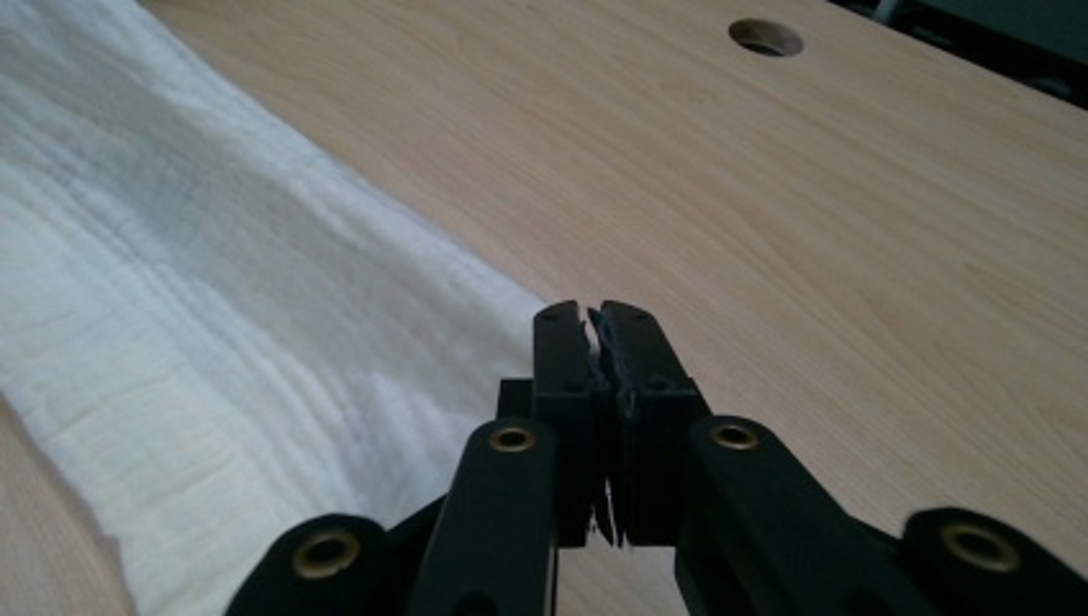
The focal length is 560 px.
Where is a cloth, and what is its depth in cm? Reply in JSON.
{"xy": [263, 340], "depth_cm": 20.0}
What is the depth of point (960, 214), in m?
0.27
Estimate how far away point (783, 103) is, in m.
0.32
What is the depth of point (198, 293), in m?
0.21
